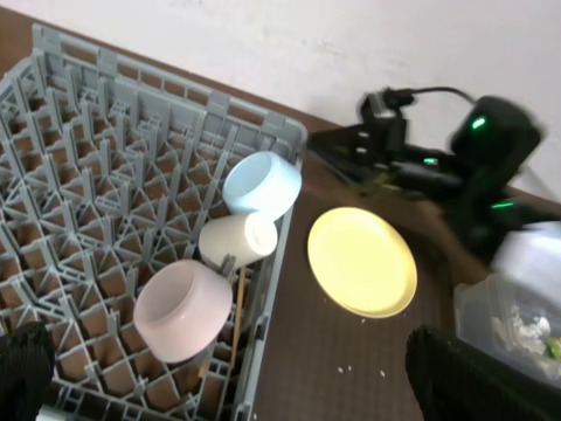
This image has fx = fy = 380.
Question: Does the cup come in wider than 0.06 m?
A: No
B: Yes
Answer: B

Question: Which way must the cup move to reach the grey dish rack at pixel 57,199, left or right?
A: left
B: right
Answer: A

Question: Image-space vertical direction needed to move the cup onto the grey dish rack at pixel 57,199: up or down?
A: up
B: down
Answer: A

